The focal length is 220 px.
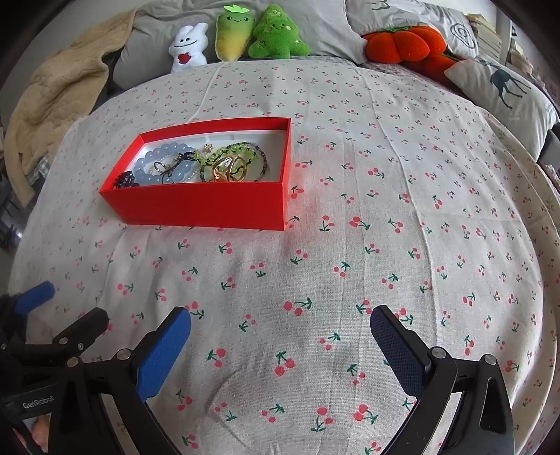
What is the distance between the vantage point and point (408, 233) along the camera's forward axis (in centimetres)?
16.7

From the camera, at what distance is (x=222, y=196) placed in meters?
0.15

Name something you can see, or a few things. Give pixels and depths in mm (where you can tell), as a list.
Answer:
- beige blanket [52,94]
- cherry-print cloth [350,245]: 165 mm
- red box [196,205]: 157 mm
- deer-print pillow [504,94]
- pale blue bead bracelet [157,155]

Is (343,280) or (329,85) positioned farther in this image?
(329,85)

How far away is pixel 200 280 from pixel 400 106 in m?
0.40

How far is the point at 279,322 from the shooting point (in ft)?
0.46

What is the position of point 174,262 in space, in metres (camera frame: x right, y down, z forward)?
(-0.089, 0.014, 0.166)

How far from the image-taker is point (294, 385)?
0.12 m

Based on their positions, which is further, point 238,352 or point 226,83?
point 226,83

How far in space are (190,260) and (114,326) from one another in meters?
0.10

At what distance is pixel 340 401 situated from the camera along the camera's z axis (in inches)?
4.15

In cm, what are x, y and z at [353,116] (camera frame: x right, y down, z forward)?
(10.9, -19.6, 27.1)

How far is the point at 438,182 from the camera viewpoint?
0.652 feet

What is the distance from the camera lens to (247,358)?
127 millimetres

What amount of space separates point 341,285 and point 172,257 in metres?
0.14

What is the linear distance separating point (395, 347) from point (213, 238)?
0.501 ft

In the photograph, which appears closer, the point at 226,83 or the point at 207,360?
the point at 207,360

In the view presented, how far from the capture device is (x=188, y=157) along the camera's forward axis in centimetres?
16.9
